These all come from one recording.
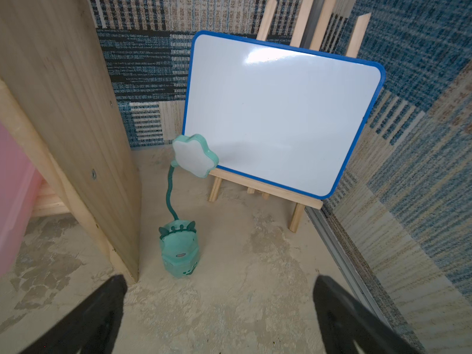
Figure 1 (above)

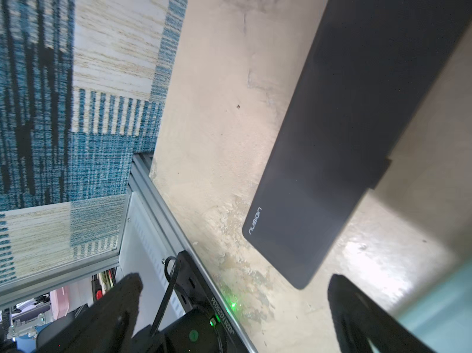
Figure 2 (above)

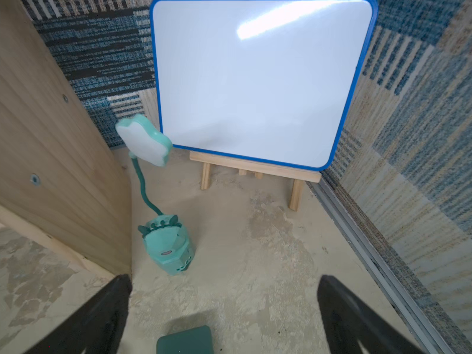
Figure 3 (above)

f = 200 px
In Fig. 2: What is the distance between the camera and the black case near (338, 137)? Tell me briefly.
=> Maybe 146 millimeters.
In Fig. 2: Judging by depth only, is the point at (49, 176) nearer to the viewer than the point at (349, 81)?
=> No
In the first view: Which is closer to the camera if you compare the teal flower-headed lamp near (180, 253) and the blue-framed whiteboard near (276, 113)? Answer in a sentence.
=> Pretty sure it's the teal flower-headed lamp.
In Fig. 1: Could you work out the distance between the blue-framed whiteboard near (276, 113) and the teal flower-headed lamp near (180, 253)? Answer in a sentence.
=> They're about 260 millimeters apart.
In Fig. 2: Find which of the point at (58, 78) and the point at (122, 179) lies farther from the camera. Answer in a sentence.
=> The point at (122, 179) is further away.
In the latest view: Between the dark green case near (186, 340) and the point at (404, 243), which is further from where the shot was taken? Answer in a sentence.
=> The point at (404, 243) is further.
